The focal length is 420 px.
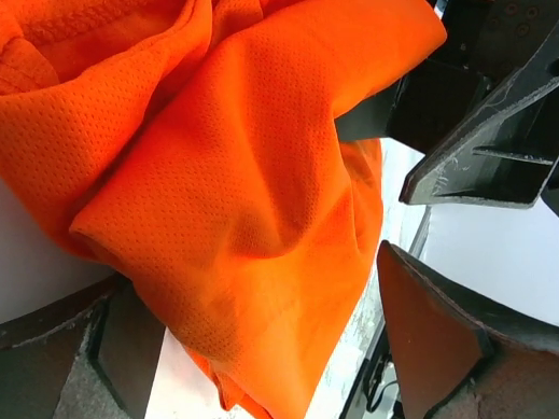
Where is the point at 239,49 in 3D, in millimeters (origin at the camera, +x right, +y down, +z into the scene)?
(-11, -46, 120)

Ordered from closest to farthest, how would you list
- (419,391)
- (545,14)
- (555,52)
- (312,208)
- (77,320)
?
(77,320) → (419,391) → (312,208) → (555,52) → (545,14)

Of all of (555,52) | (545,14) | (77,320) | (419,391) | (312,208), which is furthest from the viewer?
(545,14)

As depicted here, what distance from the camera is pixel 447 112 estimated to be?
0.23 m

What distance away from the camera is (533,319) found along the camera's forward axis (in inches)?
3.17

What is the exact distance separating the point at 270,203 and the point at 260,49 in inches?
1.78

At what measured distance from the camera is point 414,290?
0.354ft

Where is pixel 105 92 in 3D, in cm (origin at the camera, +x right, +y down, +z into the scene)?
(-3.9, -2.6, 9.3)

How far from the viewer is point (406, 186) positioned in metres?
0.16

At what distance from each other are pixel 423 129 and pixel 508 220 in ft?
2.22

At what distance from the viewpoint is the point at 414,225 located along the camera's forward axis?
717 mm

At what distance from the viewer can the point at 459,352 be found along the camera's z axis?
0.08 metres

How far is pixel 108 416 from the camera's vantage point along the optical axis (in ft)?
0.30

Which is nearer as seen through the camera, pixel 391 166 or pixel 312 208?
pixel 312 208

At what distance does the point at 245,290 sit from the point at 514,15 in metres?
0.18

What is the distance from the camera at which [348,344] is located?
1.544 feet

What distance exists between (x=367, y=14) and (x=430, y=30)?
0.04 meters

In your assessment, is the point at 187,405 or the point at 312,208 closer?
the point at 312,208

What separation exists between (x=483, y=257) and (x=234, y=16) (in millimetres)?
885

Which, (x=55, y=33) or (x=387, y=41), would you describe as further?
(x=387, y=41)

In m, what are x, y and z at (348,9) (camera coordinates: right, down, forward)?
(0.023, -0.067, 0.139)

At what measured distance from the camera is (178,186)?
104 millimetres

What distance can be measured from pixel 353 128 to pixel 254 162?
11.9 centimetres
